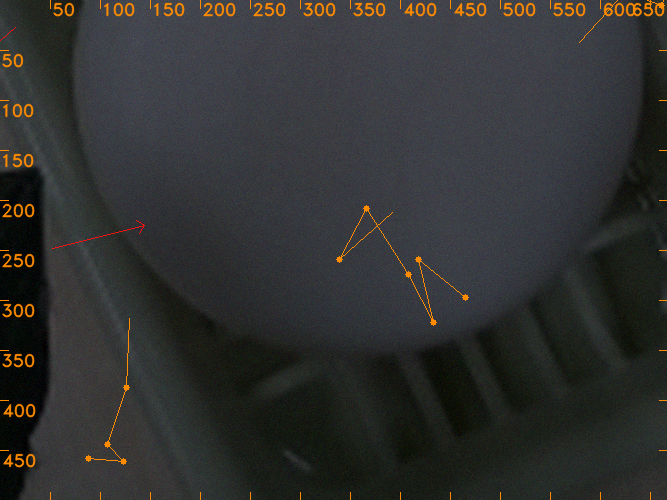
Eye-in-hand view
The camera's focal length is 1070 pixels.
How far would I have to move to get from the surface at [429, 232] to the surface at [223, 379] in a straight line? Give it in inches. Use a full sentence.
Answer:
Measured in 3D, the distance from the surface at [429, 232] to the surface at [223, 379] is 1.8 inches.
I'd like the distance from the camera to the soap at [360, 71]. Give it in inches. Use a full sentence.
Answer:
Judging by eye, the soap at [360, 71] is 4.5 inches from the camera.
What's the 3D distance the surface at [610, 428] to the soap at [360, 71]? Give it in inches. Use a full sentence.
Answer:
The distance from the surface at [610, 428] to the soap at [360, 71] is 2.4 inches.
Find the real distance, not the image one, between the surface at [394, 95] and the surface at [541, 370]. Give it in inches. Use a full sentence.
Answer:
Measured in 3D, the distance from the surface at [394, 95] to the surface at [541, 370] is 2.3 inches.
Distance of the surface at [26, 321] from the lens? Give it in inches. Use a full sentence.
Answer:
The camera sees the surface at [26, 321] at a depth of 3.5 inches.
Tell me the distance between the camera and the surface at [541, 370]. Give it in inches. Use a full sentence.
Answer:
The distance from the camera to the surface at [541, 370] is 6.1 inches.
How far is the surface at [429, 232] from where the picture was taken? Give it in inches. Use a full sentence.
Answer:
The distance between the lens and the surface at [429, 232] is 4.6 inches.
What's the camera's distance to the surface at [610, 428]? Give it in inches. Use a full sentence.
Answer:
The distance from the camera to the surface at [610, 428] is 5.6 inches.
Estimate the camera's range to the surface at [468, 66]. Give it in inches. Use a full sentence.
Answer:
From where the picture was taken, the surface at [468, 66] is about 4.5 inches away.
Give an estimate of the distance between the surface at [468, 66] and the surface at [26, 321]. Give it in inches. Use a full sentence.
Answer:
The surface at [468, 66] and the surface at [26, 321] are 2.1 inches apart.
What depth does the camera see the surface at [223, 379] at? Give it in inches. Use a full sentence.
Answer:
The range from the camera to the surface at [223, 379] is 5.8 inches.
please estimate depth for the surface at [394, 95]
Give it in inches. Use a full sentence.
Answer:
From the viewpoint of this photo, the surface at [394, 95] is 4.5 inches away.
